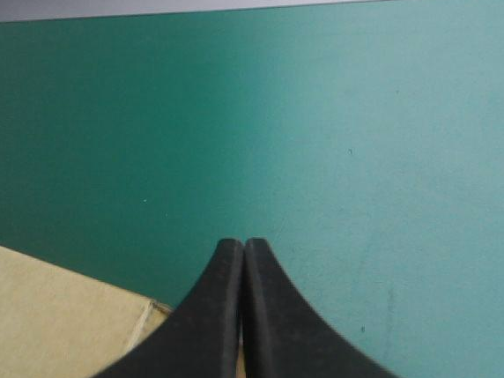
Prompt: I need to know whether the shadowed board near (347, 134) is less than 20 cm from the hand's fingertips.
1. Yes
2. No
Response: 2

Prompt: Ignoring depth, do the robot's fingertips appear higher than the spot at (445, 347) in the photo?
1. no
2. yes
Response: 2

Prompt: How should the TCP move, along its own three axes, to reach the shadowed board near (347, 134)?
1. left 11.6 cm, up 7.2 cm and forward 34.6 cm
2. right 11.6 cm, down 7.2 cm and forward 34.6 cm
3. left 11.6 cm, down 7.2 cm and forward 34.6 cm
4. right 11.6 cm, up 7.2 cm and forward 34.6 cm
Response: 2

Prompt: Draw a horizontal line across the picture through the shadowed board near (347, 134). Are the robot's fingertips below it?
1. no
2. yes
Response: 2

